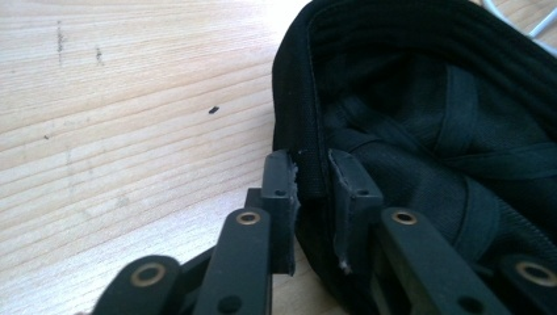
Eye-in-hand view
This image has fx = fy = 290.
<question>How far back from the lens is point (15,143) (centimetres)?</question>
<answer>14.0</answer>
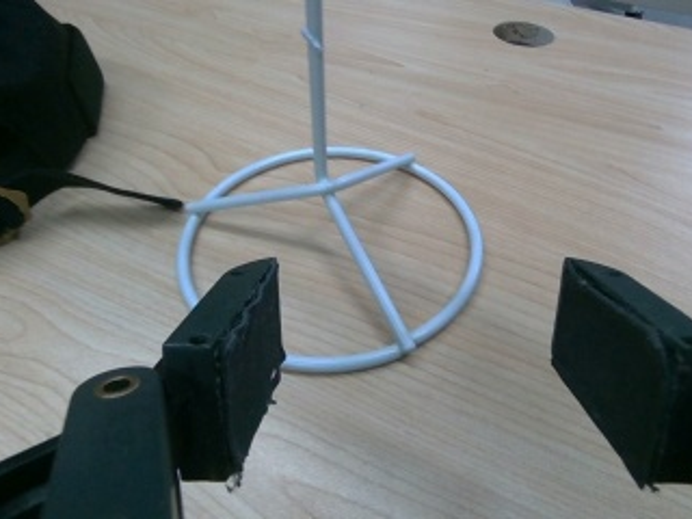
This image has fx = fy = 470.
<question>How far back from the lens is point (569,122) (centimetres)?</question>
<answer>28.2</answer>
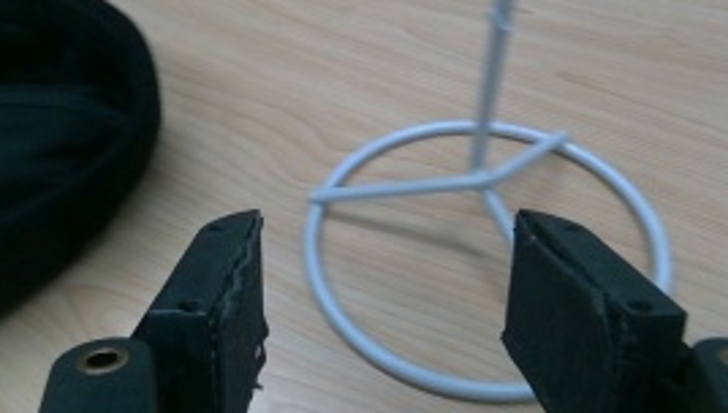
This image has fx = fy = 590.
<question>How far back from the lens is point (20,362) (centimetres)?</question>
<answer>20.0</answer>
